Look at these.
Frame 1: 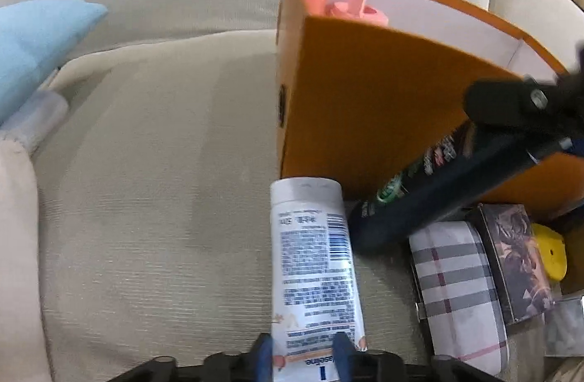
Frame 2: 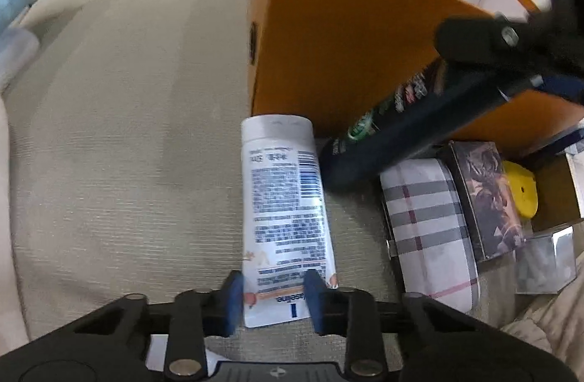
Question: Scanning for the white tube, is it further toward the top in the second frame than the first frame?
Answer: Yes

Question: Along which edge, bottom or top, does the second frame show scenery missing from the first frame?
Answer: Bottom

